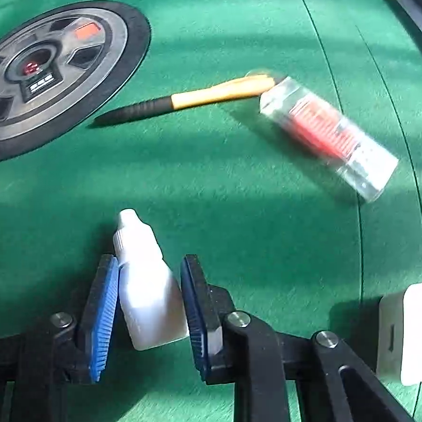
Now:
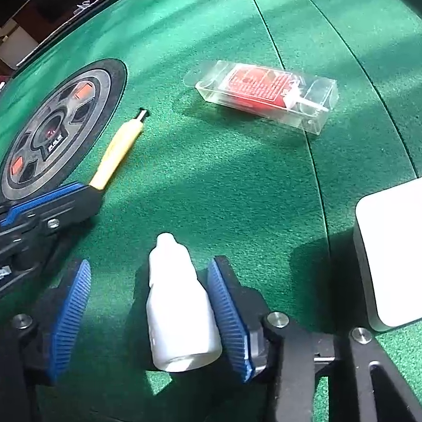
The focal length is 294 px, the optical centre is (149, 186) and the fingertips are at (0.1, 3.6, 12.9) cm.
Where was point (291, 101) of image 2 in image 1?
[352, 158]
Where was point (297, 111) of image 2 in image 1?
[355, 169]
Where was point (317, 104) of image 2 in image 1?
[372, 171]
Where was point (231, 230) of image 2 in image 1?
[277, 270]
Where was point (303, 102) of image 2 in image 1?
[360, 163]
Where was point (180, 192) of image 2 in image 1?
[223, 210]
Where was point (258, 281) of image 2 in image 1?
[300, 327]
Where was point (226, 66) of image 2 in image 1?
[296, 90]
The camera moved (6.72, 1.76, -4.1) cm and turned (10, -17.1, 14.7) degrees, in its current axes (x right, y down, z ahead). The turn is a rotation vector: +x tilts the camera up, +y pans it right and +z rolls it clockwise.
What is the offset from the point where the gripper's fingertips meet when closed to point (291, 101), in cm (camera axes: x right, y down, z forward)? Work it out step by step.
In image 1: (352, 158)
Lens distortion: too large to triangulate
Estimated depth ≈ 13.0 cm
Right of the camera ≈ 7.1 cm
Down from the camera ≈ -4.2 cm
From the fingertips = (right, down, depth) - fingertips = (7.1, -4.2, 13.0) - (0.1, 3.6, 12.9) = (7.0, -7.8, 0.1) cm
Between the fingers? no
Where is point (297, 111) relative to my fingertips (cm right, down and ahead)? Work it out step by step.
In image 1: (355, 169)
Lens distortion: too large to triangulate
Estimated depth ≈ 12.6 cm
Right of the camera ≈ 7.2 cm
Down from the camera ≈ -3.6 cm
From the fingertips = (right, down, depth) - fingertips = (7.2, -3.6, 12.6) - (0.1, 3.6, 12.9) = (7.1, -7.2, -0.3) cm
Between the fingers? no
